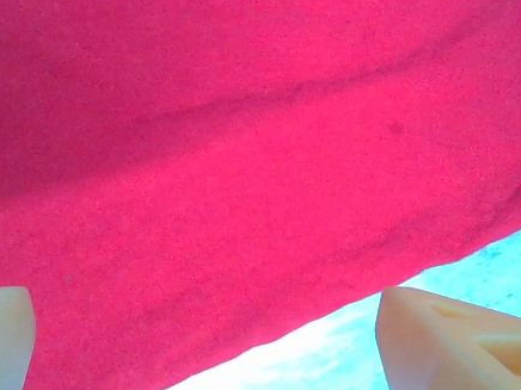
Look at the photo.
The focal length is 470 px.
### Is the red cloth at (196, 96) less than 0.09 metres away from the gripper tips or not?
nope

